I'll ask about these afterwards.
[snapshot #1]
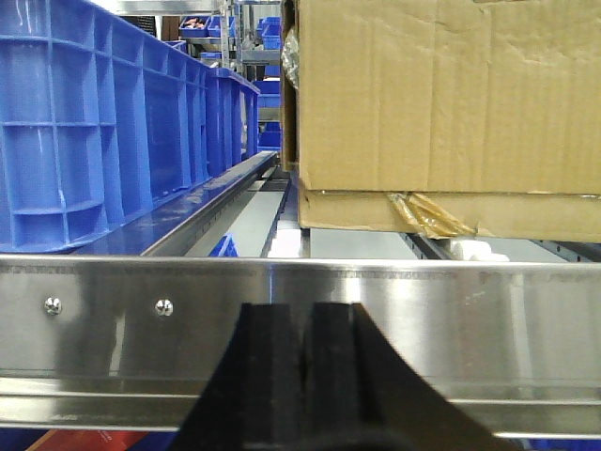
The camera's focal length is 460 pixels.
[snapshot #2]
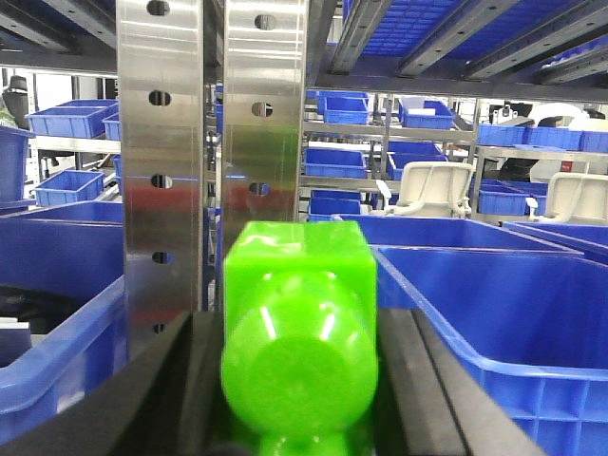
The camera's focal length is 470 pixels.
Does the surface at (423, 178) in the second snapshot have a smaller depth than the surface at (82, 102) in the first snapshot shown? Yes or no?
No.
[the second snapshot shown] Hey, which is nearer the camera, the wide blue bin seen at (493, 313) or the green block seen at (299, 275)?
The green block.
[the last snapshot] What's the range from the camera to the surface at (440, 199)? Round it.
2.53 meters.
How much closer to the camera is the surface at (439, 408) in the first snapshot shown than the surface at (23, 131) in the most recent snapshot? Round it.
0.90 meters.
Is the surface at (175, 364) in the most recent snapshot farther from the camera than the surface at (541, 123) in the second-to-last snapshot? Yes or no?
No.
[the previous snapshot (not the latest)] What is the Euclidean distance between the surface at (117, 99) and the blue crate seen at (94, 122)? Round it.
0.05 meters.
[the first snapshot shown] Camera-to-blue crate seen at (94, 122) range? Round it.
0.32 meters.
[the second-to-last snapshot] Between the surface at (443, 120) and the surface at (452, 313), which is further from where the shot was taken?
The surface at (443, 120).
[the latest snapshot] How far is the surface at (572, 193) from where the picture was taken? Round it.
2.44 meters.
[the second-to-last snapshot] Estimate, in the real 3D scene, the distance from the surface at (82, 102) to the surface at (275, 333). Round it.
0.28 meters.
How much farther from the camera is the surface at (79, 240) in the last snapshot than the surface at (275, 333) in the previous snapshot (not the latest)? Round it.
0.57 meters.
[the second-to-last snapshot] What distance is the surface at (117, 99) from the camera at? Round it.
0.37 meters.
